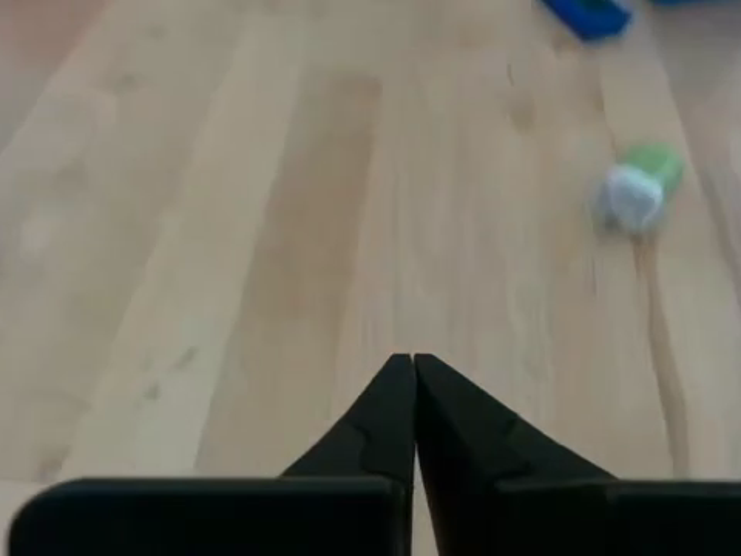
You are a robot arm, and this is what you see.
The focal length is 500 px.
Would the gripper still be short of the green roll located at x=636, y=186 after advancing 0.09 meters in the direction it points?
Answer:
Yes.
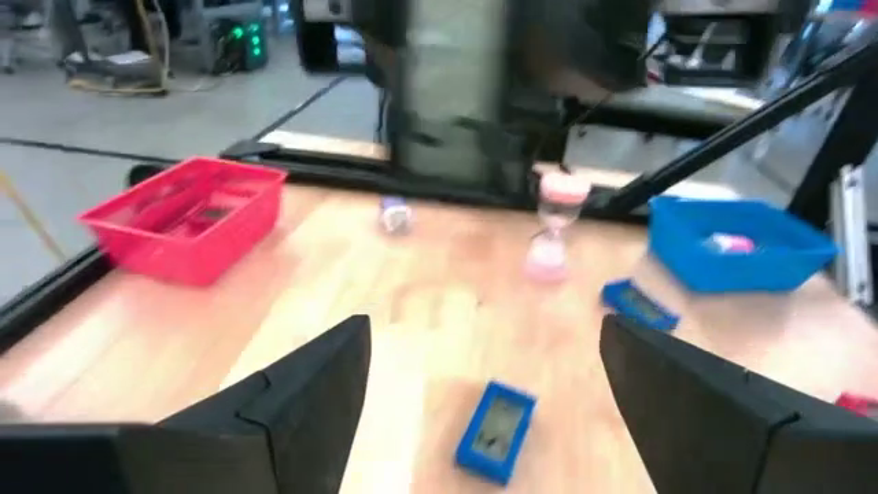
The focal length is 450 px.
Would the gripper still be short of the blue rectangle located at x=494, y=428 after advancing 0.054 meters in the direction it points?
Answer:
Yes.
